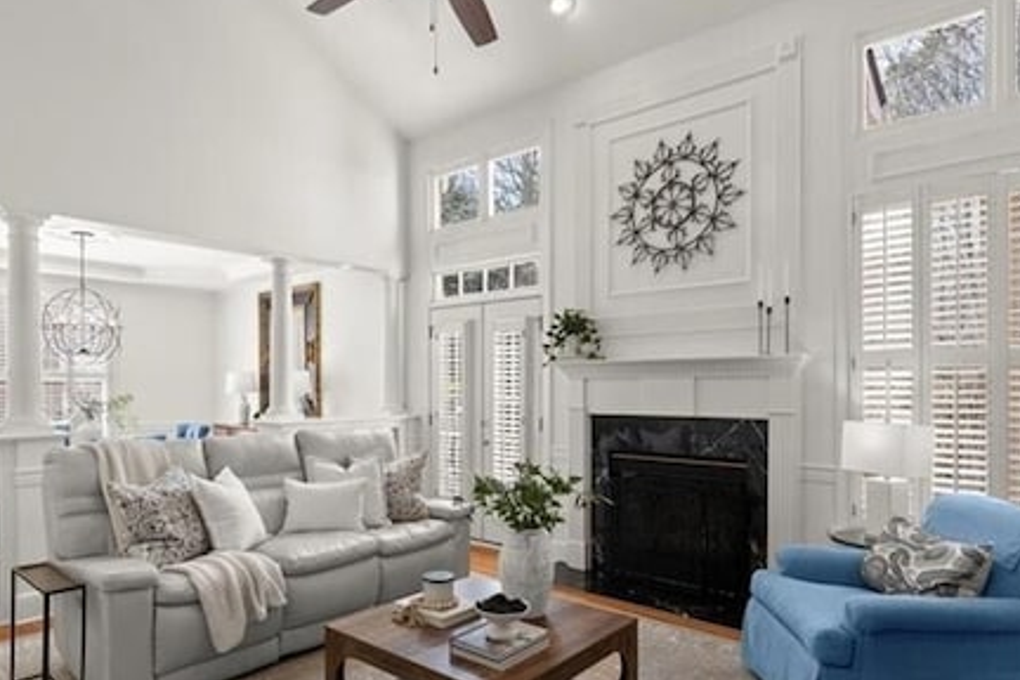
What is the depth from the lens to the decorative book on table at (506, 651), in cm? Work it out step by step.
Edges: (449, 645), (547, 647)
Physical size across the line of sight ≈ 34.8 cm
Size in pixels = √((547 − 449)² + (647 − 645)²) = 98 px
Focal length ≈ 710 px
Depth = focal length × physical size / size in pixels = 710 × 34.8 / 98 = 252.1 cm
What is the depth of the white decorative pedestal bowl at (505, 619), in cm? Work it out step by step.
Edges: (476, 607), (528, 607)
Physical size across the line of sight ≈ 18.8 cm
Size in pixels = 528 − 476 = 52 px
Depth = focal length × physical size / size in pixels = 710 × 18.8 / 52 = 256.7 cm
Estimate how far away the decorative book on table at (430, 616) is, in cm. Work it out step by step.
Edges: (395, 608), (478, 617)
Physical size across the line of sight ≈ 33.5 cm
Size in pixels = √((478 − 395)² + (617 − 608)²) = 83 px
Depth = focal length × physical size / size in pixels = 710 × 33.5 / 83 = 286.6 cm
